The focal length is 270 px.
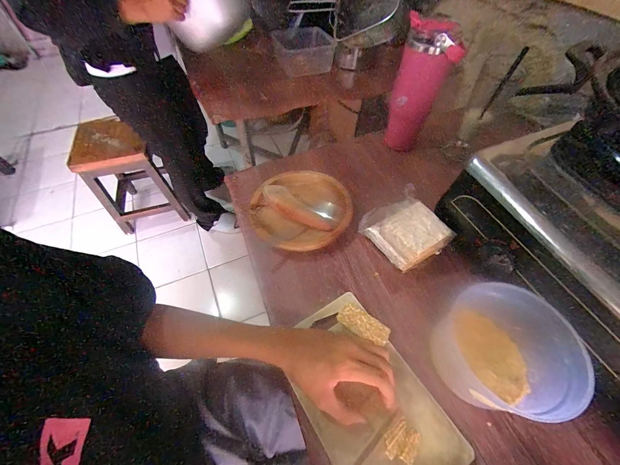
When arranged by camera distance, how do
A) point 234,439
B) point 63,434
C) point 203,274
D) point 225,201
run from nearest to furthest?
point 63,434 < point 234,439 < point 203,274 < point 225,201

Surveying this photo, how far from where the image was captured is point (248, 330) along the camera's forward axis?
15.14 inches

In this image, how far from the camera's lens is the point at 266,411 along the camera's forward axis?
0.404 meters

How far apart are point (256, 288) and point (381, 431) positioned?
1.018 m

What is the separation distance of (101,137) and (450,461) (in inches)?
65.58

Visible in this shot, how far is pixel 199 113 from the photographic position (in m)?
0.888

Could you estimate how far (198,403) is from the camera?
0.395 meters

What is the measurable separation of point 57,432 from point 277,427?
0.277 meters

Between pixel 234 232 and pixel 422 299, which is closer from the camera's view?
pixel 422 299

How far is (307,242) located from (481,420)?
341mm

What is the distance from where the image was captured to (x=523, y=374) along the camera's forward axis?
35.7cm

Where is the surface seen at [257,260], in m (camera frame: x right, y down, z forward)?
(-0.093, 0.051, 0.476)

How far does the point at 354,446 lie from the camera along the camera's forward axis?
0.322m

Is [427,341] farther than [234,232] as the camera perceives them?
No

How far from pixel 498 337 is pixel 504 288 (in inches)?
3.60

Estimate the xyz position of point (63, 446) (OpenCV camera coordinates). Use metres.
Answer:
(-0.190, 0.164, 0.204)

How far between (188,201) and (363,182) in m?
0.997

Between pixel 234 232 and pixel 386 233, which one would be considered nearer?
pixel 386 233

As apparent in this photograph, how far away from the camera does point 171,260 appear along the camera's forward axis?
133.3cm

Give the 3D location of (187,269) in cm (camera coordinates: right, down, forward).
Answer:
(-59.8, 18.2, 129.8)

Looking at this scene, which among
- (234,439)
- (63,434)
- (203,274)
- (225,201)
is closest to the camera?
(63,434)

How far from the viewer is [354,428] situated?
1.090ft

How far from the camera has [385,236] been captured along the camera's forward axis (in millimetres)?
433
